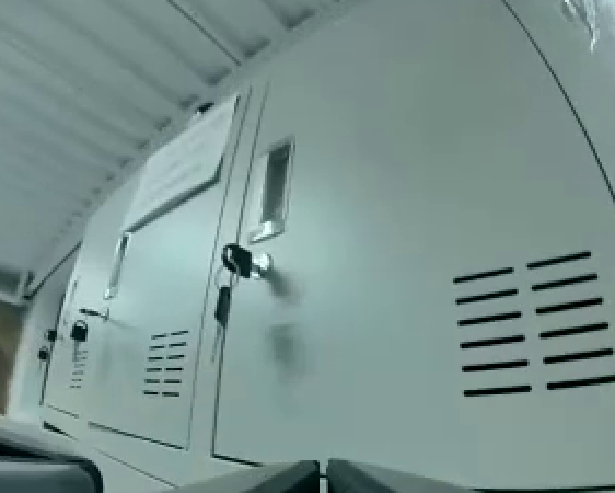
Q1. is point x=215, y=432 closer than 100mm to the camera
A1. No.

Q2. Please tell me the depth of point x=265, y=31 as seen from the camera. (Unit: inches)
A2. 53in.

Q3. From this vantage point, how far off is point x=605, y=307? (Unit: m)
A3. 0.11m.

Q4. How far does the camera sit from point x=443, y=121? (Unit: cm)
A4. 20cm.

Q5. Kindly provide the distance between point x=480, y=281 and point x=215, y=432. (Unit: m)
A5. 0.20m.

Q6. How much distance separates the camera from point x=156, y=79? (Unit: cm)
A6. 156cm.

